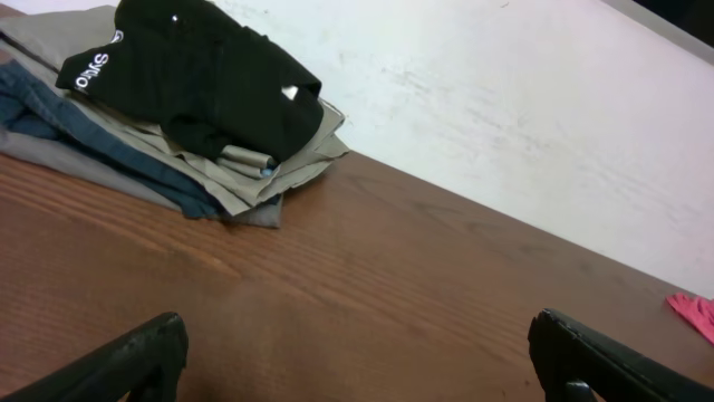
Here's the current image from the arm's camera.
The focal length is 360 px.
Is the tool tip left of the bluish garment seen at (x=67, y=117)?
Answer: no
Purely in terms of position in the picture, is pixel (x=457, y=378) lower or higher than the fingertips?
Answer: lower
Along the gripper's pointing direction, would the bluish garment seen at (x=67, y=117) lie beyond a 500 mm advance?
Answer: no
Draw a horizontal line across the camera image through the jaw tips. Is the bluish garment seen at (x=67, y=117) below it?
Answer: no
